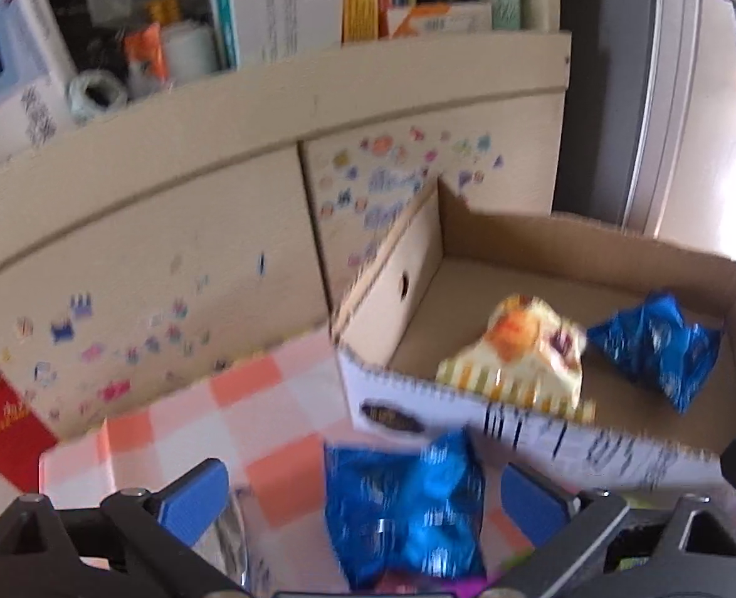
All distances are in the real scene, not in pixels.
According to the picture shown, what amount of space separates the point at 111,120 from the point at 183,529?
23.4 centimetres

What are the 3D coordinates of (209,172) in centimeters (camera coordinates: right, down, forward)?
(-10.1, -8.3, 28.0)

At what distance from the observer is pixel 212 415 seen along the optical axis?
320 mm

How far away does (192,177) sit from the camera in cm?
27.5

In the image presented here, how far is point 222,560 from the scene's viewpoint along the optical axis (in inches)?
7.91

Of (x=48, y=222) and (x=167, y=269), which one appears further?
(x=167, y=269)

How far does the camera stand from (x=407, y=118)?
0.330m

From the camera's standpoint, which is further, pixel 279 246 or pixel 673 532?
pixel 279 246

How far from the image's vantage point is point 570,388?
0.702 ft

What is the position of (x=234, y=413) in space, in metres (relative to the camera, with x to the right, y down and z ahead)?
(-0.096, 0.081, 0.320)

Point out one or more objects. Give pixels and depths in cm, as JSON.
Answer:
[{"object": "cardboard box", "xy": [559, 436], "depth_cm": 21.3}, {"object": "checkered counter", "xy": [271, 430], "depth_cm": 30.5}, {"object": "blue snack packet", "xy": [405, 505], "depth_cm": 19.6}]

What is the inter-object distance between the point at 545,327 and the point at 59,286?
0.304 m

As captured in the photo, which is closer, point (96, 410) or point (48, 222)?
point (48, 222)

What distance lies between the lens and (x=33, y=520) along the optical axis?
0.225ft

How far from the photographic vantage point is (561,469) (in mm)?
231

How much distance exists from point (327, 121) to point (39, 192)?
191mm

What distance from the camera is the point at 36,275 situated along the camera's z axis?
0.249m

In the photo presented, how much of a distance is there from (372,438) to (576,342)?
0.139 metres
